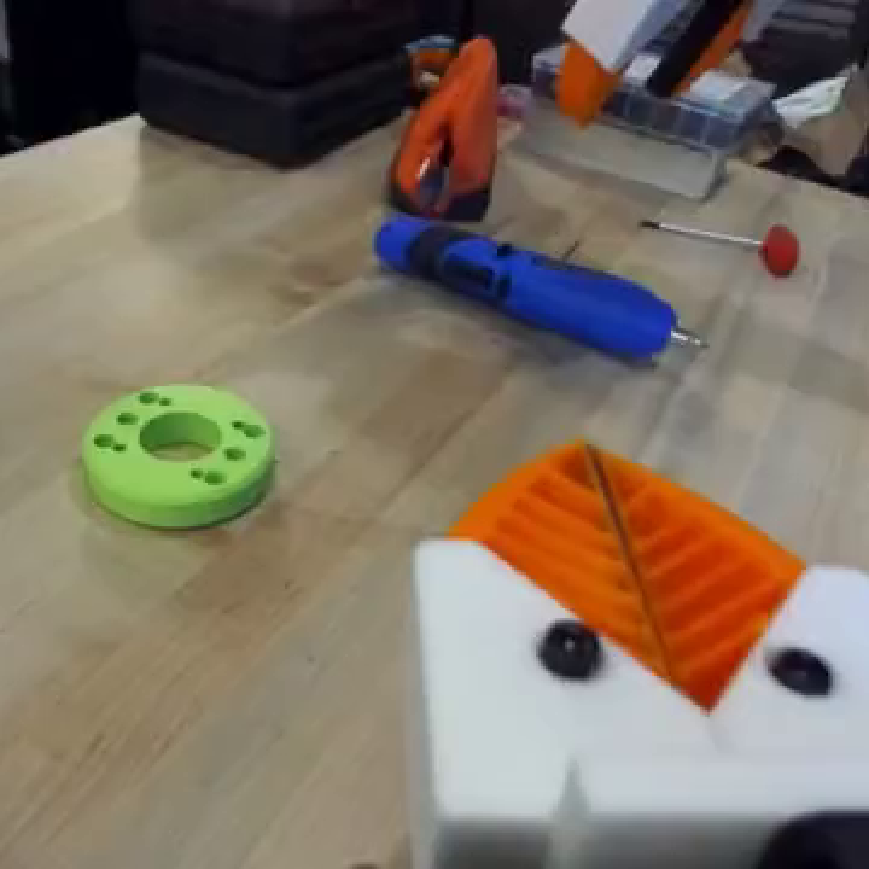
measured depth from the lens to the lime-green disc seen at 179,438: 437 mm
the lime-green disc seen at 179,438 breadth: 86 mm
